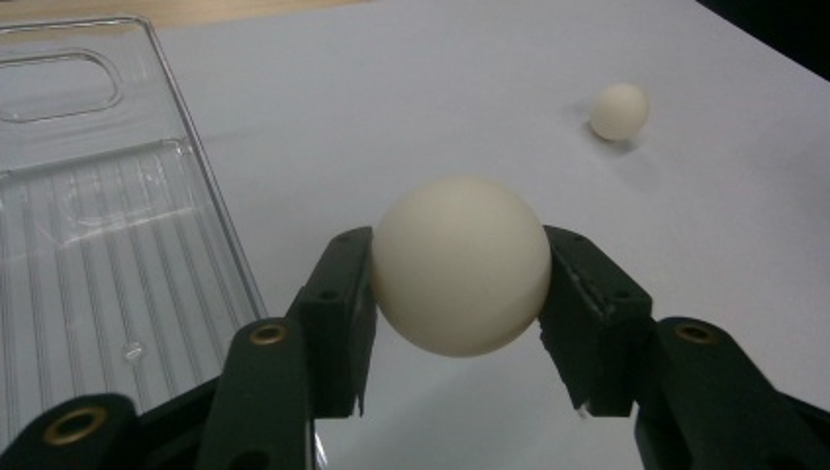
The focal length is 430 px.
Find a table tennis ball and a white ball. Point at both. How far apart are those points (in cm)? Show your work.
Table tennis ball: at (459, 243), depth ≈ 7.0 cm
White ball: at (621, 104), depth ≈ 28.9 cm
Gap in the image plane ≈ 16.3 cm
Depth gap = 28.9 − 7.0 = 21.9 cm
Distance = √(gap in the image plane² + depth gap²) = √(16.3² + 21.9²) = 27.3 cm
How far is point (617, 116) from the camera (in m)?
0.292
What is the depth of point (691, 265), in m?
0.257
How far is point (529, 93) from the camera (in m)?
0.334
